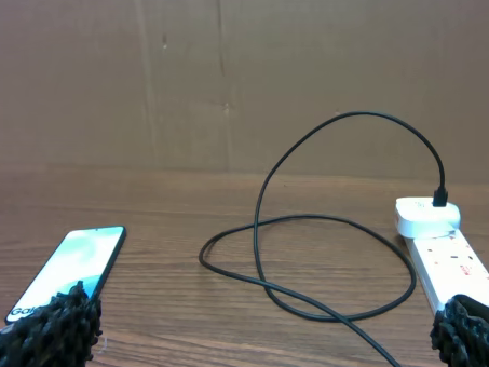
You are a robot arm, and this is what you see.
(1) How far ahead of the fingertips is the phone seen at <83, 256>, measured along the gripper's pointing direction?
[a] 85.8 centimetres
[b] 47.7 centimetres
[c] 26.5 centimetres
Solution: [c]
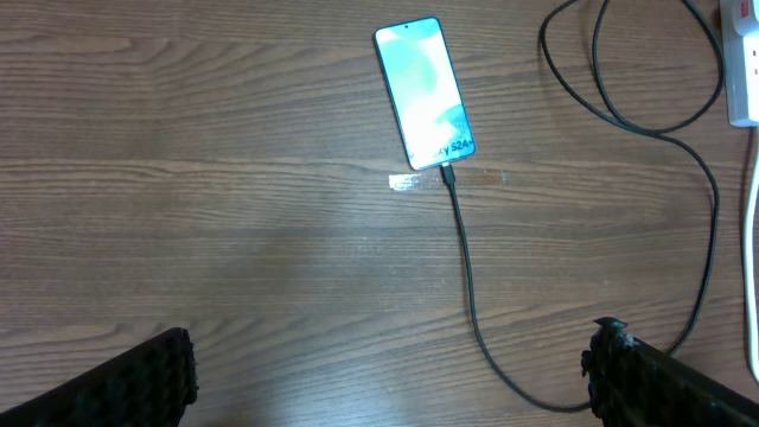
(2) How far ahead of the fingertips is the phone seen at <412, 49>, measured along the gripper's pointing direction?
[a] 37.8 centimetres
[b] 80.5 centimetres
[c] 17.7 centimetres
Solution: [a]
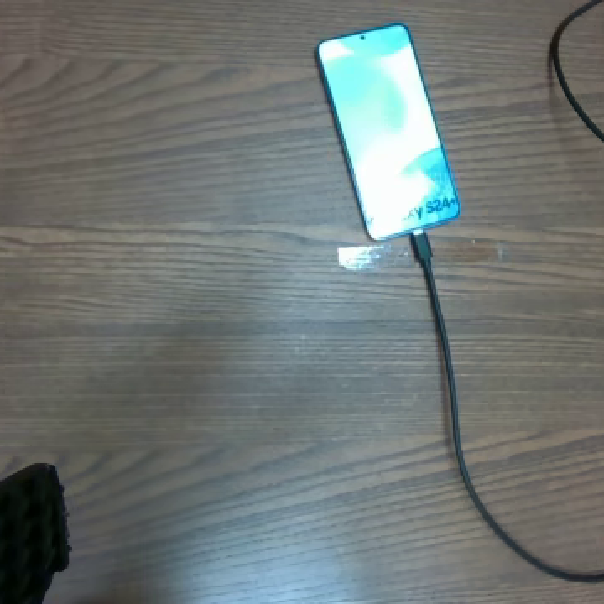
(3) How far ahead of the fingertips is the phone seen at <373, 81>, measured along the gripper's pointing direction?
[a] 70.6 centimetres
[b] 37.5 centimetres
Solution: [b]
